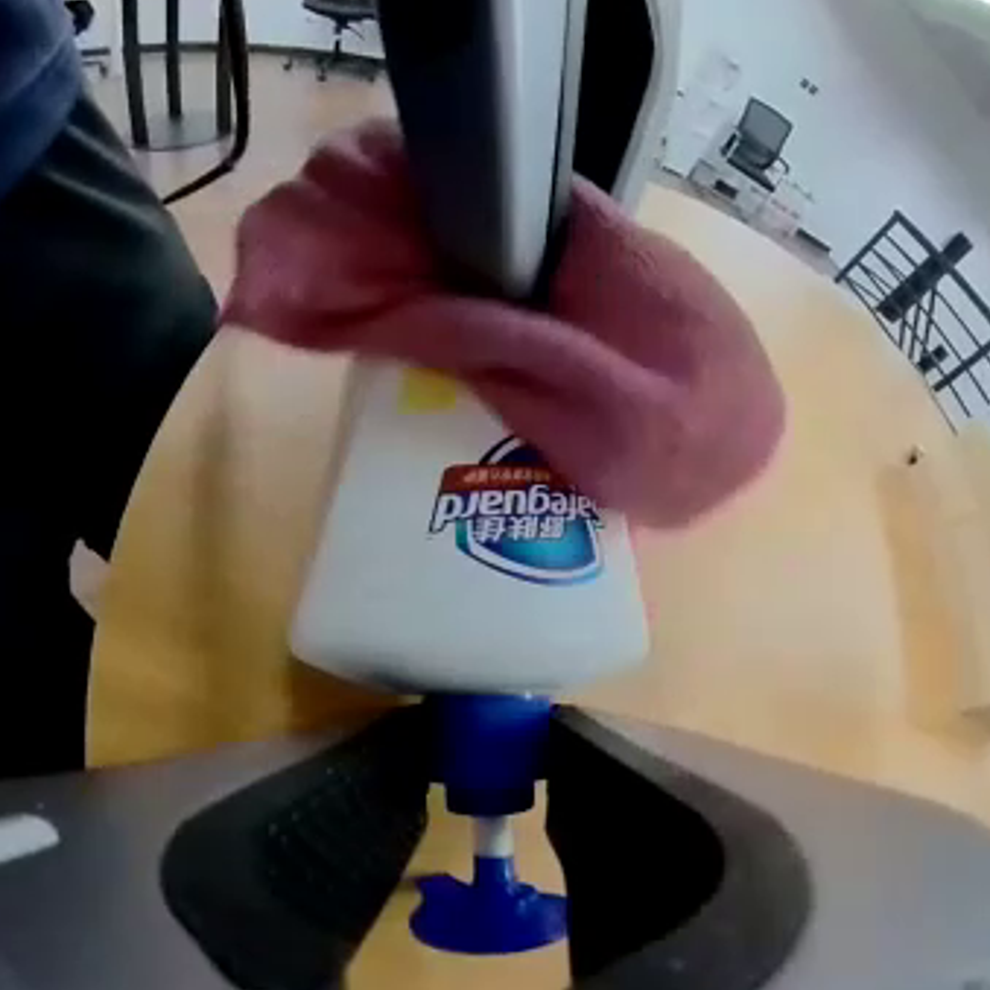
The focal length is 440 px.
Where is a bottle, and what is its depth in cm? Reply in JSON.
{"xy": [459, 568], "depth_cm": 9.5}
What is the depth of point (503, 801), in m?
0.088
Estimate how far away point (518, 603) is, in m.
0.091
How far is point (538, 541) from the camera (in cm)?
9.5
